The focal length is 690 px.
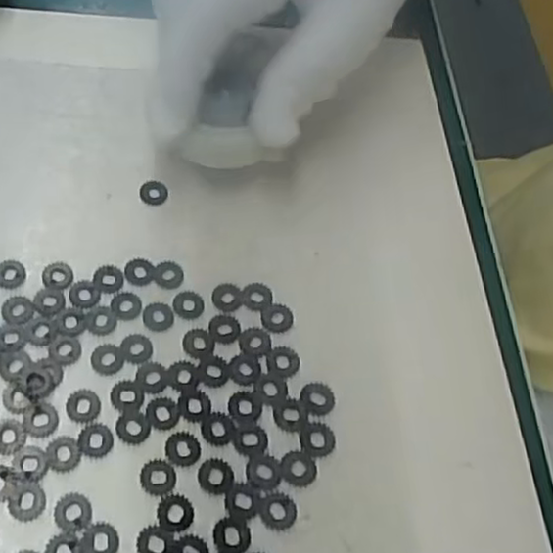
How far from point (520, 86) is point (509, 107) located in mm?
34

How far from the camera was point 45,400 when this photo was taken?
0.696 feet

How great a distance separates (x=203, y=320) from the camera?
239 mm

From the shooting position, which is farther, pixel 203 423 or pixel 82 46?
pixel 82 46

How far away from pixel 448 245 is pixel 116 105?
14.1 cm

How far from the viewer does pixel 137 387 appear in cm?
22.2

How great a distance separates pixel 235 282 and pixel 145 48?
0.124 m

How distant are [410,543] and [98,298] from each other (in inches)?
4.75

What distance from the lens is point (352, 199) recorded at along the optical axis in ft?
0.902

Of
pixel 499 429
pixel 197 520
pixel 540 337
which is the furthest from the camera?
pixel 540 337

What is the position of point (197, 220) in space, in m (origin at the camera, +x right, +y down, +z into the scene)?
(-0.030, -0.021, 0.260)

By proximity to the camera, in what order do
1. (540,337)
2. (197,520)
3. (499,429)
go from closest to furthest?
(197,520)
(499,429)
(540,337)

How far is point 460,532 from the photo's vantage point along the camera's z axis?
0.218 metres

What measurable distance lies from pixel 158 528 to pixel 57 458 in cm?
3.6

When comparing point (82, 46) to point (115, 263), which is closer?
point (115, 263)

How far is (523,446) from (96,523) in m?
0.131

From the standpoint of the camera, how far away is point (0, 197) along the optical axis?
24.8 cm

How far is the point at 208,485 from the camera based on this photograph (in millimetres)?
212

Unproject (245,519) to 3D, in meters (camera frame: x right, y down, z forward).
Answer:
(-0.010, 0.070, 0.209)

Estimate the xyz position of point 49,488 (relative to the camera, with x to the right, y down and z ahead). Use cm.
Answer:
(-6.7, 6.2, 20.0)

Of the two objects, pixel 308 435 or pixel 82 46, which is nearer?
pixel 308 435

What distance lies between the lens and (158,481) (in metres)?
0.208

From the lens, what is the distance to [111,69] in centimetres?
28.9
